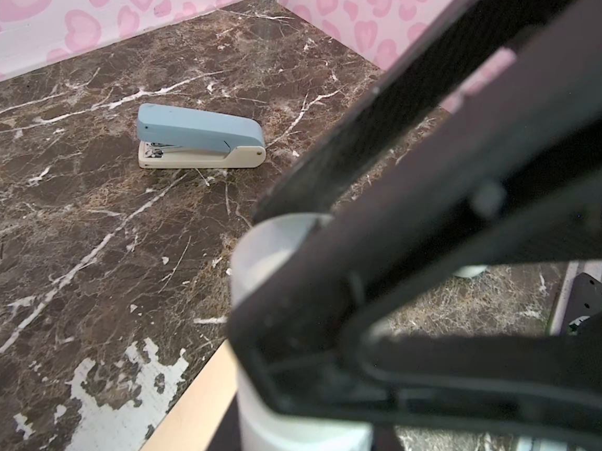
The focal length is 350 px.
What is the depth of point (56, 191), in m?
0.38
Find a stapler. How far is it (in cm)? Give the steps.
Location: (201, 137)
Edges: (137, 136), (263, 136)
Size in the image = 263 - 137 = 126 px
True size ≈ 14.1 cm
Distance from the camera = focal length * true size / size in the image = 350 * 14.1 / 126 = 39.2 cm
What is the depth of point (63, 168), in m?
0.40
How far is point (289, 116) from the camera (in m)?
0.53
